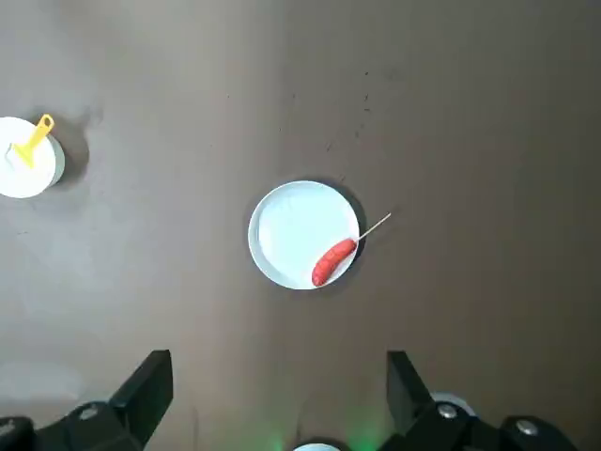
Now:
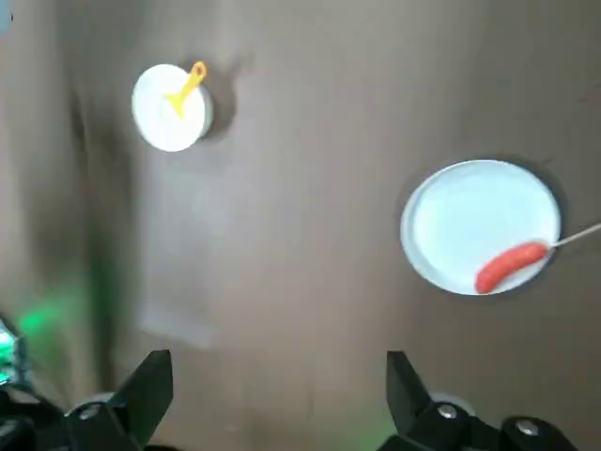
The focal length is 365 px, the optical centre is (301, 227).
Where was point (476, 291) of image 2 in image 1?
[313, 285]
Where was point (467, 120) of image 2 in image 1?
[283, 153]
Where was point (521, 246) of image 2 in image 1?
[338, 243]
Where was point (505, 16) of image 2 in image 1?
[295, 80]
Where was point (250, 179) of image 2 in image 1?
[109, 219]
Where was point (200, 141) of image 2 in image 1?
[53, 188]
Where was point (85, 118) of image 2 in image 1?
out of view
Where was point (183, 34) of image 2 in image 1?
[27, 91]
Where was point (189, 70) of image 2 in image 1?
[36, 122]
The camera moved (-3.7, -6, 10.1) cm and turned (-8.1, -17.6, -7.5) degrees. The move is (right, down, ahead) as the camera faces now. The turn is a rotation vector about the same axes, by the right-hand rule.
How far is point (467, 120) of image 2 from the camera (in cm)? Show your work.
Same point in image 1: (283, 153)
Lens distortion: small
Without the rotation = (283, 153) rotated by (8.1, 17.6, 7.5) degrees = (413, 99)
Parallax in x = 413 − 467 = -54 px
Pixels from centre = 413 − 301 = 112 px
Depth = (focal length × move right − pixels from centre × move ahead) / parallax = (365 × (-3.7) − 112 × 10.1) / (-54) = (-1350.5 − 1131.2) / (-54) = -2481.7 / (-54) = 46.0 cm
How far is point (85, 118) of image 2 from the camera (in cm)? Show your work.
Same point in image 1: out of view, so can't triangulate
Depth ≈ 62.0 cm
